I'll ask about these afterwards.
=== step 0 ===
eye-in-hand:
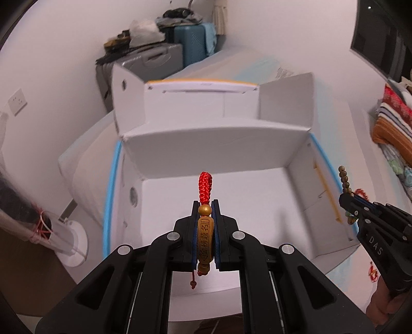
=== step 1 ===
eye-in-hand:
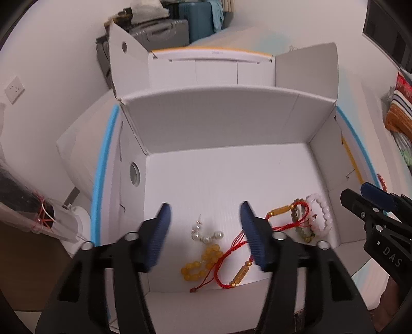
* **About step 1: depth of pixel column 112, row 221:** 0.119 m
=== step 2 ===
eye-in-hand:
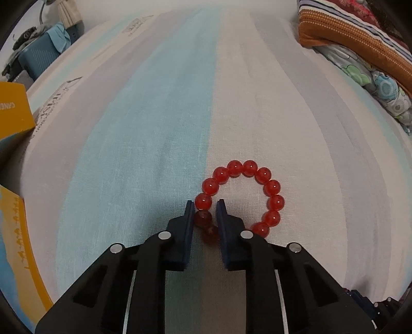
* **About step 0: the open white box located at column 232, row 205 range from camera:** 0.283 m
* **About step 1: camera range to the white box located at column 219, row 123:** 0.218 m
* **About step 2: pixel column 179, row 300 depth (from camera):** 0.086 m
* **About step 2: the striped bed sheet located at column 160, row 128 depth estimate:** 0.158 m
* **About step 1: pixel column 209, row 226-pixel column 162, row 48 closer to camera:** pixel column 209, row 226
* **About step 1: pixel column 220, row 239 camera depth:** 0.200 m
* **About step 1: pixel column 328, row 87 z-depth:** 0.192 m
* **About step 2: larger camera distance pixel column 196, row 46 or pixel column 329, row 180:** pixel column 196, row 46
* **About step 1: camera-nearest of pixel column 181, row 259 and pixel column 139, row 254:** pixel column 139, row 254
